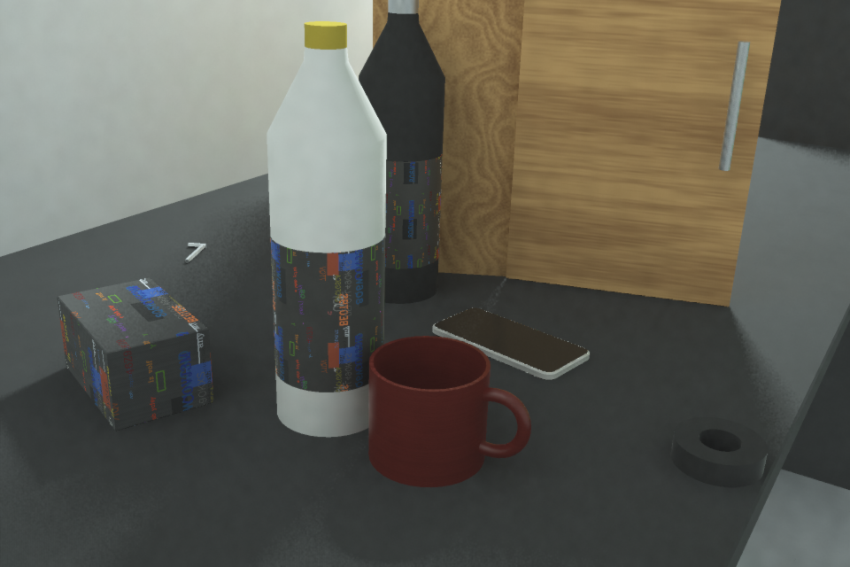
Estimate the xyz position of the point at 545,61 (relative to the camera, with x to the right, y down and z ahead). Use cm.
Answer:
(12.5, -23.0, 93.4)

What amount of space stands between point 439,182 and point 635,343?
259 mm

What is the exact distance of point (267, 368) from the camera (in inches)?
32.08

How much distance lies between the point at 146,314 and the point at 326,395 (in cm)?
17.5

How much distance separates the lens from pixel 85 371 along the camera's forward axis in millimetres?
751

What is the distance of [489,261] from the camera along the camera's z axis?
1039 millimetres

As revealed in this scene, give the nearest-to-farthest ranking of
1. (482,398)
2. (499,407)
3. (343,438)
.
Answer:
(482,398)
(343,438)
(499,407)

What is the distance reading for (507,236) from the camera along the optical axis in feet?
3.367

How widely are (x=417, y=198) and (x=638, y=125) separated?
0.242 m

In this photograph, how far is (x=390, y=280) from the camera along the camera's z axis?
951 millimetres

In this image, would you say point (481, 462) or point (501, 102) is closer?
point (481, 462)

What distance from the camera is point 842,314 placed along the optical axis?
96.8 centimetres

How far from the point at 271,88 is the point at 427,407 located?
88.9 cm

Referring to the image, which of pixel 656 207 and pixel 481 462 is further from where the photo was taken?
pixel 656 207

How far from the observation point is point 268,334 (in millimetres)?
882

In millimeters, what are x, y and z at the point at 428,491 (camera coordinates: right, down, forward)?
(3, 150, 648)

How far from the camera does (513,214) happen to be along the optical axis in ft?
3.291
